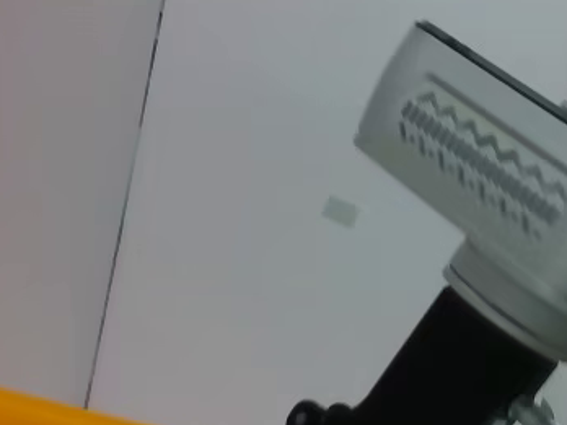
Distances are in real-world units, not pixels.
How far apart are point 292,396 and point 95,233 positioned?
0.726ft

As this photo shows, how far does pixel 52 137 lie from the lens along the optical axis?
765mm

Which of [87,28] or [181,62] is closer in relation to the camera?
[87,28]

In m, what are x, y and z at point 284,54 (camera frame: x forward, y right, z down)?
(0.877, 0.001, -0.139)

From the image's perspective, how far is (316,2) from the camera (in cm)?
87.1

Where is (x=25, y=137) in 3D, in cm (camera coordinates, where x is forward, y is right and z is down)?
(72.8, -18.4, -5.3)

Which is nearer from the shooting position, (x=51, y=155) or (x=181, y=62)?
(x=51, y=155)

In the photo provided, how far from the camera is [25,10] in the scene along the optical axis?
2.298 feet

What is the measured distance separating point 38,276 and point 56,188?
7.0 cm

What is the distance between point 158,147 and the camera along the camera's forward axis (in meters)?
0.90

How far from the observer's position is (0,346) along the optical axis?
2.466ft

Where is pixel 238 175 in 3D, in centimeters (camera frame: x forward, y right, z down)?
(88.3, -4.0, -3.3)

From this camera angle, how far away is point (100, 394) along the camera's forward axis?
904 mm

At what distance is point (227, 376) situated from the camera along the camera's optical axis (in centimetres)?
88.2

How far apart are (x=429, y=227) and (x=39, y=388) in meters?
0.35

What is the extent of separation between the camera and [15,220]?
73.7cm

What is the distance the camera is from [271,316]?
0.88 meters

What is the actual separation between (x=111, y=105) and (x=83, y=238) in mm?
114

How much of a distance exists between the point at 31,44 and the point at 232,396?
1.151 ft

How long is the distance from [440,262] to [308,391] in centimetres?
16.2

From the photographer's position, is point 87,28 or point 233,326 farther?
point 233,326
